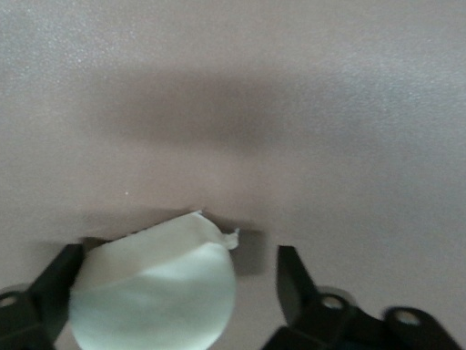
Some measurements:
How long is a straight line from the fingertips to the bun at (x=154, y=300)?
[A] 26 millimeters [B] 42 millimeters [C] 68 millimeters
B
